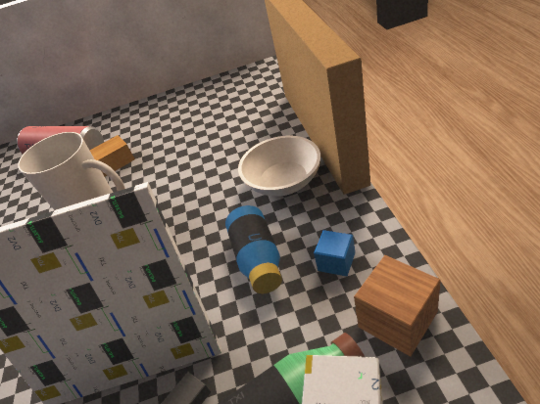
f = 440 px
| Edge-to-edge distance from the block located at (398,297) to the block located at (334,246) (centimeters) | 3.8 |
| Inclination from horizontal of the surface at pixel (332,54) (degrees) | 0 |
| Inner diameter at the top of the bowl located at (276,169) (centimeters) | 9.5 |
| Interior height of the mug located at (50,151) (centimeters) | 9.8 |
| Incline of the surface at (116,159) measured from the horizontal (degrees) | 90 |
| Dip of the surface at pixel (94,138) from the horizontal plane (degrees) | 90 |
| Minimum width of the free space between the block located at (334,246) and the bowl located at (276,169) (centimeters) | 7.8 |
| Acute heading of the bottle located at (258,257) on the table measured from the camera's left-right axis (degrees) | 73 |
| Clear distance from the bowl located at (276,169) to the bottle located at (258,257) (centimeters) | 3.0 |
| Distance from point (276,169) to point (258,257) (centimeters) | 17.6 |
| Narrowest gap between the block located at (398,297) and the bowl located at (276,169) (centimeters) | 15.2 |
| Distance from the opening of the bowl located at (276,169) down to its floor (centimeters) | 2.7 |
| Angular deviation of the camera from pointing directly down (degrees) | 48 |
